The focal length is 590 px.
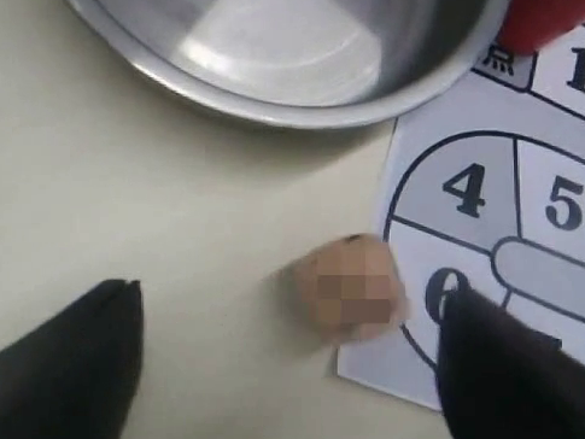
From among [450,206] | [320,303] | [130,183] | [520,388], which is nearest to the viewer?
[520,388]

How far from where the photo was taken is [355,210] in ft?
0.777

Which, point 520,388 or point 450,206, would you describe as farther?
point 450,206

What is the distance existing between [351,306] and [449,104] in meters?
0.114

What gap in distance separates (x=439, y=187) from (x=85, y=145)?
0.462 ft

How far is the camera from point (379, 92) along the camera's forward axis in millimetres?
239

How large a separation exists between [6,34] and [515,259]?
217 millimetres

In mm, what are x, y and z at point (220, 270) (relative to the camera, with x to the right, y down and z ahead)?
(-27, 19, 220)

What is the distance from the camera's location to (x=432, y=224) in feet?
0.800

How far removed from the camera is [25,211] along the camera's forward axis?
0.677ft

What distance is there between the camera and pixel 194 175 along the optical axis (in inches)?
8.78

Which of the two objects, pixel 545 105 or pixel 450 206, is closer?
pixel 450 206

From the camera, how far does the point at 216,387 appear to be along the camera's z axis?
0.212 m

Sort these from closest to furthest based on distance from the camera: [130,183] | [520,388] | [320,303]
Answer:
1. [520,388]
2. [320,303]
3. [130,183]

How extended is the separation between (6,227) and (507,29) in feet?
0.712

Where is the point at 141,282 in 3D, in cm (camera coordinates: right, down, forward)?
(-5.3, 2.2, 21.2)

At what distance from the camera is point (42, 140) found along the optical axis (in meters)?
0.211

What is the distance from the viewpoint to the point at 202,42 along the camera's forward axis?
229mm

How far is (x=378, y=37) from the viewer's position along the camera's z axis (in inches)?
9.79

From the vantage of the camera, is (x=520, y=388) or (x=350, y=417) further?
(x=350, y=417)

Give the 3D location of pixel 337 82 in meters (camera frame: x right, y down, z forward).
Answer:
(0.018, -0.056, 0.240)

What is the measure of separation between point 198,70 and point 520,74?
0.146m

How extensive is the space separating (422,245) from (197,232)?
91 millimetres
